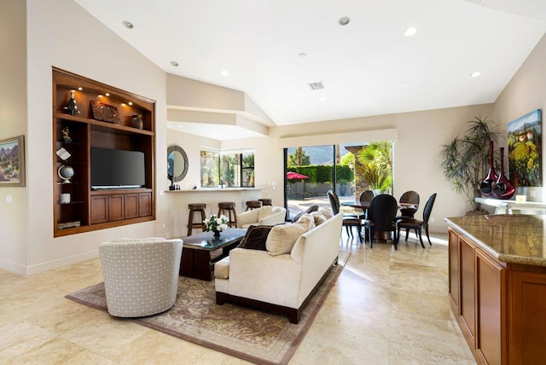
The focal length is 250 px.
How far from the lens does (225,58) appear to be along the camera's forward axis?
4887 millimetres

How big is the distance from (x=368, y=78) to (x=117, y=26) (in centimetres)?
481

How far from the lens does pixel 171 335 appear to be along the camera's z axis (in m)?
2.15

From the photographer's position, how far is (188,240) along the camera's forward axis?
3.64 m

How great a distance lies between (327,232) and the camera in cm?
303

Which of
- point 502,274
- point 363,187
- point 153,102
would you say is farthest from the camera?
point 363,187

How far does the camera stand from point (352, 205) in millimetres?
5449

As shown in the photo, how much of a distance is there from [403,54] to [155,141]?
5160 mm

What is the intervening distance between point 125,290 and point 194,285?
3.28ft

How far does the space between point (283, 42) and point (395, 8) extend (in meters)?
1.72

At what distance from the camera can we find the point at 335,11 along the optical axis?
362 centimetres

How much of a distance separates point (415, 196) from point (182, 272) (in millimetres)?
5204

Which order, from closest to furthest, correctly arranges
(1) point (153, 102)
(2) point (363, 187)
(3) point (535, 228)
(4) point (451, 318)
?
(3) point (535, 228) < (4) point (451, 318) < (1) point (153, 102) < (2) point (363, 187)

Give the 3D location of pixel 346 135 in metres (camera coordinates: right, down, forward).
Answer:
(2.01, -1.29, 6.93)

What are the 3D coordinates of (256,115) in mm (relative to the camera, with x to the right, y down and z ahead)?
(-443, -1784, 6766)

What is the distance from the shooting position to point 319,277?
9.64 feet

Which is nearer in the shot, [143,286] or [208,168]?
[143,286]

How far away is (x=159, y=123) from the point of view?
5.62 m

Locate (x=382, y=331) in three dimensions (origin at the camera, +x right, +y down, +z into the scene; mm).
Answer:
(958, 1301, 2221)

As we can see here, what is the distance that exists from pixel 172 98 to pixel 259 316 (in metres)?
5.07

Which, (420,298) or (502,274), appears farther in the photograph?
(420,298)

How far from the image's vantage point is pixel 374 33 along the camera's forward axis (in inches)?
157

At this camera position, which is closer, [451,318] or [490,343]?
[490,343]
